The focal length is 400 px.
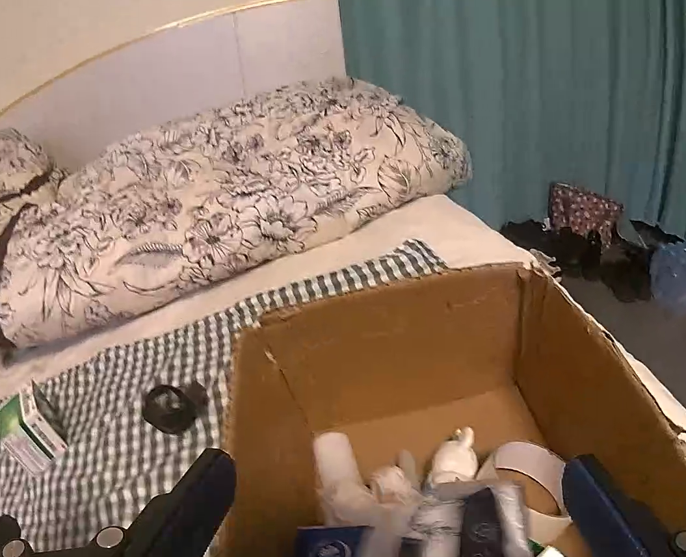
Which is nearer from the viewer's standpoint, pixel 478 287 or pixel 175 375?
pixel 478 287

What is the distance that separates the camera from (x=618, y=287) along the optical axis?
1343mm

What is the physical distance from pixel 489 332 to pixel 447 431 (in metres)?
0.100

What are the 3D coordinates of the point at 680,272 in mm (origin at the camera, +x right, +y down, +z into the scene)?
(1273, -77, 1140)

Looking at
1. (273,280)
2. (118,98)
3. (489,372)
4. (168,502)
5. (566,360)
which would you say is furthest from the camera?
(118,98)

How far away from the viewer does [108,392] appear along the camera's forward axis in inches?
19.32

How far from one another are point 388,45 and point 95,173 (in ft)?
3.337

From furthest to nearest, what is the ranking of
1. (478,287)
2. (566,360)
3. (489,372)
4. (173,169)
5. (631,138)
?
(631,138) > (173,169) > (489,372) > (478,287) > (566,360)

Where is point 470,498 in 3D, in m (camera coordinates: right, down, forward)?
(0.063, 0.112, 0.175)

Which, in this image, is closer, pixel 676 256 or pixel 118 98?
pixel 118 98

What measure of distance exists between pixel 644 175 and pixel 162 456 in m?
2.283

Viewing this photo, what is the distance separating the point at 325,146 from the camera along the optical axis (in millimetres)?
751

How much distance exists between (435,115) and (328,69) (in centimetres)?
44.2

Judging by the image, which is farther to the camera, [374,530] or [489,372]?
[489,372]

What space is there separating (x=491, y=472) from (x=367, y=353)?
13.7 centimetres

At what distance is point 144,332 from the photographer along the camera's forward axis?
23.94 inches

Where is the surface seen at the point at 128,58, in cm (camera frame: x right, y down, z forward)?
(-71.1, -73.0, 102.3)

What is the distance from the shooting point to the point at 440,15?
3.933ft

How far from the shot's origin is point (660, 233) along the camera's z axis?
64.55 inches

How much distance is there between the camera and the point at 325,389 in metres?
0.341

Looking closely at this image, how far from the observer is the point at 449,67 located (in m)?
1.311

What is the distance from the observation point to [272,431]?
274 millimetres

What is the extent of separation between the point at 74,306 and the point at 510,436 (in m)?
0.667
